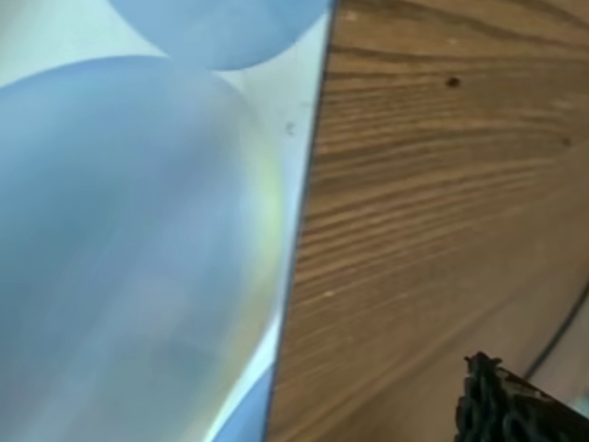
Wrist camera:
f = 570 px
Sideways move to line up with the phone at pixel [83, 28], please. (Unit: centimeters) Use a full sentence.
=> Relative to the jaws, the side-to-side position of the phone at pixel [83, 28] is 1.8 cm to the left.
